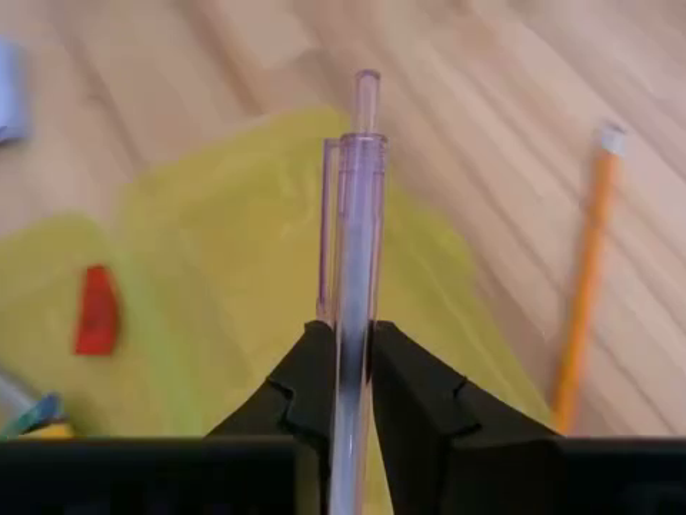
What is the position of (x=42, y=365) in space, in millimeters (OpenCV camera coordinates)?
(-169, 61, 246)

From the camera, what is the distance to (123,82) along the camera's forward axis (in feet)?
1.02

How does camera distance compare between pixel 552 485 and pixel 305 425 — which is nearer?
pixel 552 485

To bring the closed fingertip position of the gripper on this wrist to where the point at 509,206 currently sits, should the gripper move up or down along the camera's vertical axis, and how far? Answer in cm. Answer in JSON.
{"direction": "up", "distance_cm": 5.0}

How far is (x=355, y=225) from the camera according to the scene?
0.366ft

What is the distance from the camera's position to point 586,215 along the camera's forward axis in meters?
0.29

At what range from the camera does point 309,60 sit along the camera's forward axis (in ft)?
1.04

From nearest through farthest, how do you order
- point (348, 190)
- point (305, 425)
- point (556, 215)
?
point (305, 425), point (348, 190), point (556, 215)

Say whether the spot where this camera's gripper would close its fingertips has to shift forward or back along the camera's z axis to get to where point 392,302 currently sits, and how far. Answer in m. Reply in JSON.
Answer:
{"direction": "forward", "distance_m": 0.155}

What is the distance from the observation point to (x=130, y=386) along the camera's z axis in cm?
24.3

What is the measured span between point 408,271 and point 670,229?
16.1cm

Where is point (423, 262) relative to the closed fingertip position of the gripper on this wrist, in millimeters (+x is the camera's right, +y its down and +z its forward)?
(44, -16, 164)

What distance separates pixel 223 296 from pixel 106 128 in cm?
14.5

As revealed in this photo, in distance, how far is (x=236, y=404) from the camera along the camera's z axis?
0.24 meters

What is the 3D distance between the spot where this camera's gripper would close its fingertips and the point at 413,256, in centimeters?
17.0

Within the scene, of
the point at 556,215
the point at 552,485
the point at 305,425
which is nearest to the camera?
the point at 552,485

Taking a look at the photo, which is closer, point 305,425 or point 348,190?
point 305,425

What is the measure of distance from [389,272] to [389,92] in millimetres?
126

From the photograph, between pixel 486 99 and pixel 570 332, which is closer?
pixel 570 332

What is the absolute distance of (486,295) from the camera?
0.27 m

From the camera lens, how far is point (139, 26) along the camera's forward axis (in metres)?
0.33

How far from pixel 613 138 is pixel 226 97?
253mm

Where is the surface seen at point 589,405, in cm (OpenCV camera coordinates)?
(13.1, 7.9, 25.4)

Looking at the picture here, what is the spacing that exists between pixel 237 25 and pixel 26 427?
0.29m

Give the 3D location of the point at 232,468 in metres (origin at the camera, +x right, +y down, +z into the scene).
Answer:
(-0.008, 0.016, 0.034)

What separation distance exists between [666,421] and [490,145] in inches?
7.15

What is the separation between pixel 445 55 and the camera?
32.1cm
